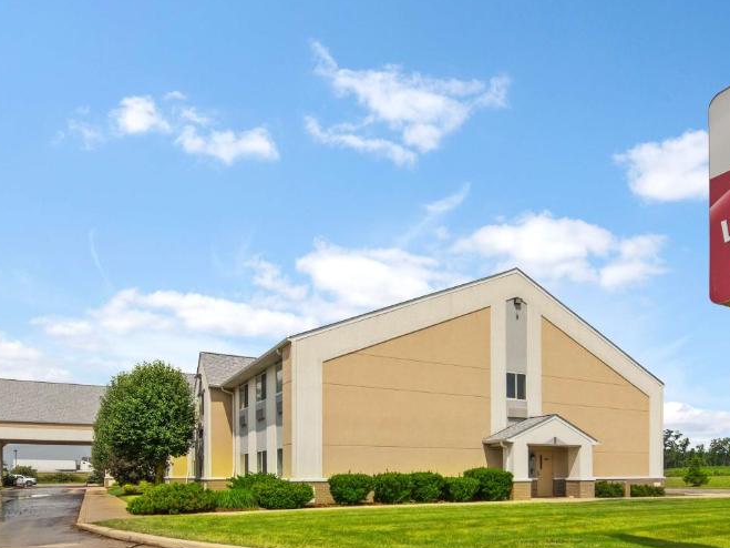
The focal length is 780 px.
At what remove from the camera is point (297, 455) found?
3165 cm

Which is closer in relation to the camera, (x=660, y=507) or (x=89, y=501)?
(x=660, y=507)

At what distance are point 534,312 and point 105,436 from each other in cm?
2622

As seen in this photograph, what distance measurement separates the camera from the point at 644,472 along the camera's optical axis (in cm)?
4212

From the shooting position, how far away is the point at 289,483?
2980 centimetres

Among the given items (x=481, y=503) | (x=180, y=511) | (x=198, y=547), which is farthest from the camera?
(x=481, y=503)

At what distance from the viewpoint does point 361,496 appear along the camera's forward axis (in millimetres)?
30658

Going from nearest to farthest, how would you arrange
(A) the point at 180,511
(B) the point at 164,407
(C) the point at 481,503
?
(A) the point at 180,511
(C) the point at 481,503
(B) the point at 164,407

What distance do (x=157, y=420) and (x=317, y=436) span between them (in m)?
16.2

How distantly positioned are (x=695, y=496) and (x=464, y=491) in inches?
506

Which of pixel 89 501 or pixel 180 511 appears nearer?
pixel 180 511

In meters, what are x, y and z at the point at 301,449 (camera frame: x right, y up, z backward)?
(-2.55, -7.15, -31.78)

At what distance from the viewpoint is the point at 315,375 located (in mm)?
32624

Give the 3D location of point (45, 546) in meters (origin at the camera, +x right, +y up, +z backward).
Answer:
(-7.24, -6.20, -18.11)

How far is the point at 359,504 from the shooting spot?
30.8m

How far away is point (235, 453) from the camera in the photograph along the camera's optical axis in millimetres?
45748

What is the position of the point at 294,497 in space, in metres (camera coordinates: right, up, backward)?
(-2.61, -8.30, -29.04)

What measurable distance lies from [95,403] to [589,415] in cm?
5730

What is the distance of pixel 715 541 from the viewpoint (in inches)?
610

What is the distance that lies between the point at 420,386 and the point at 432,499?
528cm

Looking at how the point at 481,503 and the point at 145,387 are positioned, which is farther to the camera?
the point at 145,387

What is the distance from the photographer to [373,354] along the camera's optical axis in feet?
112

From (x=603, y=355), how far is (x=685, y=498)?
30.9ft
